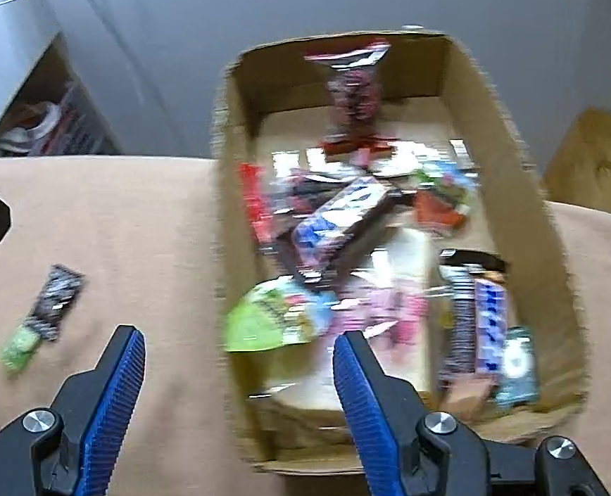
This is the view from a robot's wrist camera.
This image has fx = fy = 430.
From where the picture was taken, the black packet at (57, 301) is about 25.7 cm away.
The black-and-blue bar at (479, 319) lies at roughly 20.9 cm from the camera.
The pink bread pack at (381, 319) appears at a camera distance of 20.8 cm.
In this image, the depth of the cardboard box at (543, 234) is roughly 21.1 cm.
Judging by eye, the green jelly cup at (268, 322) is 18.8 cm from the camera.
The 3D distance between the green sweet at (20, 347) and the spot at pixel (538, 378) comes to 32.9 cm.
The z-distance from the camera to the green sweet at (20, 347) is 24.5 cm.
